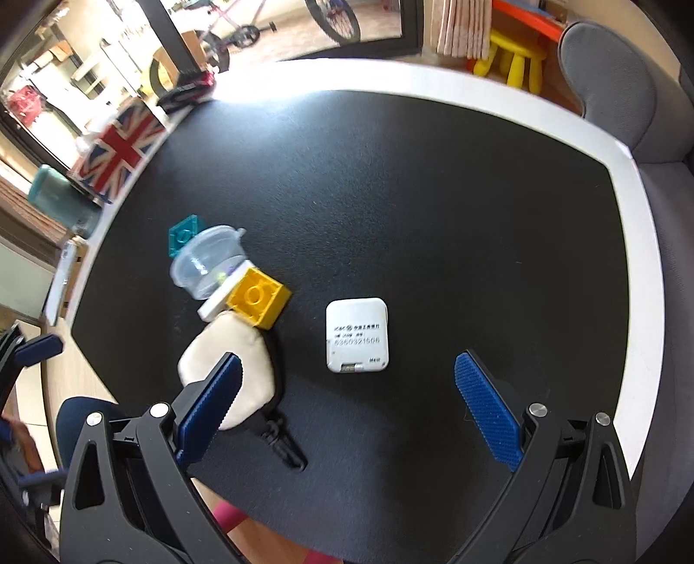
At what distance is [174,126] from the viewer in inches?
12.92

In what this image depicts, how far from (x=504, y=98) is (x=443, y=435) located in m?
0.367

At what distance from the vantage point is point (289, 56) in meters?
0.979

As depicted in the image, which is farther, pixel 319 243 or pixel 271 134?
pixel 271 134

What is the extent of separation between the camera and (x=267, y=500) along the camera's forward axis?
0.142 m

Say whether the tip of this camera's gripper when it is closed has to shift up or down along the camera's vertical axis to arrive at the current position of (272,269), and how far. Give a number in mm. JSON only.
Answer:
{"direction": "up", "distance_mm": 46}

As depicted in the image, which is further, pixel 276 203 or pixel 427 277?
pixel 276 203

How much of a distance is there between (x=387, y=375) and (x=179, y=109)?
0.537 m

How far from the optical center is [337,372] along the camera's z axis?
168 mm

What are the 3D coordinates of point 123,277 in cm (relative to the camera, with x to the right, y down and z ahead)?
(-26.3, -0.5, 23.4)

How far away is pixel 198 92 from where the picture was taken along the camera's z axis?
331 mm

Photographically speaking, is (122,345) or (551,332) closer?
(551,332)

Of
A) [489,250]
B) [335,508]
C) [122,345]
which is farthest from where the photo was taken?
[122,345]

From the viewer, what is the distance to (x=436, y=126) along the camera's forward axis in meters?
0.227

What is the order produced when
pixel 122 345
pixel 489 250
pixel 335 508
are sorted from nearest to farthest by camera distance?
pixel 335 508, pixel 489 250, pixel 122 345

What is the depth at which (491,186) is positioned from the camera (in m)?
0.195

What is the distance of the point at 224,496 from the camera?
14.5cm

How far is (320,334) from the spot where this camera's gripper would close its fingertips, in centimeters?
5.3

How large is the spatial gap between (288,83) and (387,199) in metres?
0.263

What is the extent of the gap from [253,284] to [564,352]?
23.3 cm

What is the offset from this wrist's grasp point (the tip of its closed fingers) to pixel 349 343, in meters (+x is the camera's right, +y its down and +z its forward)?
(0.001, 0.003, 0.036)

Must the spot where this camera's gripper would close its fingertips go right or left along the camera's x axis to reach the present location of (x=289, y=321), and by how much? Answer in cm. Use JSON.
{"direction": "left", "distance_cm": 4.1}

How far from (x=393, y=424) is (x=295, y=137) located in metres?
0.275

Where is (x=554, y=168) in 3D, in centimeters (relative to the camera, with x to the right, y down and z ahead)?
(21.2, -11.5, 19.1)

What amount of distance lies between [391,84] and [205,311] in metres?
0.322

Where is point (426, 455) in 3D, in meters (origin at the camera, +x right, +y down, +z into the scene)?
(0.051, 0.112, 0.140)

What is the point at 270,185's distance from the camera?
0.231 m
